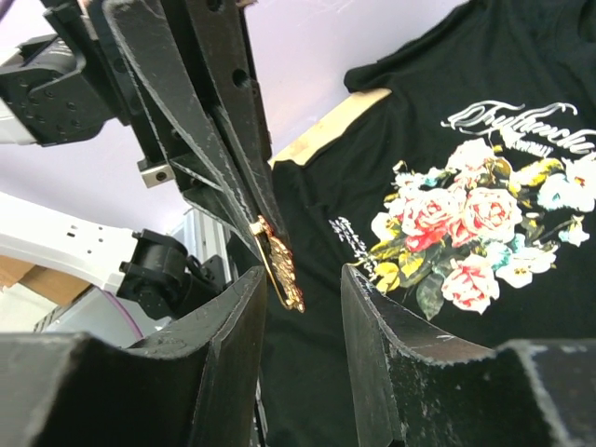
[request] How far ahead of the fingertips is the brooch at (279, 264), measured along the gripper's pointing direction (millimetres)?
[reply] 5 mm
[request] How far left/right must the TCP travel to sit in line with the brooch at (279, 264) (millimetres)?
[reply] left: 9 mm
